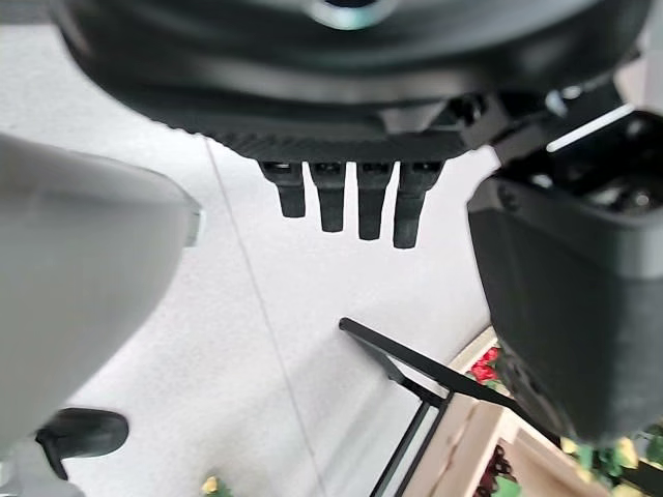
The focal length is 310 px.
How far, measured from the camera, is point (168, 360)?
19.95 inches

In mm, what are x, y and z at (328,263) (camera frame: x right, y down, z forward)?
(-45, 12, 680)

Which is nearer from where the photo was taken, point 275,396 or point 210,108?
point 210,108

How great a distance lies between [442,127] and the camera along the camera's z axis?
2.78 inches

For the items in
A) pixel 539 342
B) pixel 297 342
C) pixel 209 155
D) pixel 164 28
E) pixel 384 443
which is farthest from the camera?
pixel 384 443

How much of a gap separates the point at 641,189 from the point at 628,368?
0.113ft

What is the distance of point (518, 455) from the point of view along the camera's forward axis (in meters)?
0.454

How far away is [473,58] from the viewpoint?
48 mm

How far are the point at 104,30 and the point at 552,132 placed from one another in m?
0.080

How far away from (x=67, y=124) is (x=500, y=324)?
532 millimetres

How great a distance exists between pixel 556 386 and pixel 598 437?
1.2 centimetres

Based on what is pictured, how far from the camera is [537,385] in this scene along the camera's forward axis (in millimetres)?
78

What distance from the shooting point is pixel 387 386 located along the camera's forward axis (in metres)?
0.858

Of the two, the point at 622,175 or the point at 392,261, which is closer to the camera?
the point at 622,175

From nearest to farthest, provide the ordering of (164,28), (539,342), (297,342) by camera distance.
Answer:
(164,28) < (539,342) < (297,342)

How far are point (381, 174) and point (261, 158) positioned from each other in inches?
1.55

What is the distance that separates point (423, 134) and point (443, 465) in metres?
0.501

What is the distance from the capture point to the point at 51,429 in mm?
413

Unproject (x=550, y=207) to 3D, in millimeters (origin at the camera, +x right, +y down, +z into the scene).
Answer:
(39, -10, 61)

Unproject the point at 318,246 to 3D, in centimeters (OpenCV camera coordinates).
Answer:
(-6.5, -2.3, 65.9)

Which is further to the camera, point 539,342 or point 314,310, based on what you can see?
point 314,310

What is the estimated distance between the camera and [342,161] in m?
0.089

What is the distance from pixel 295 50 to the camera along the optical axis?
1.92 inches
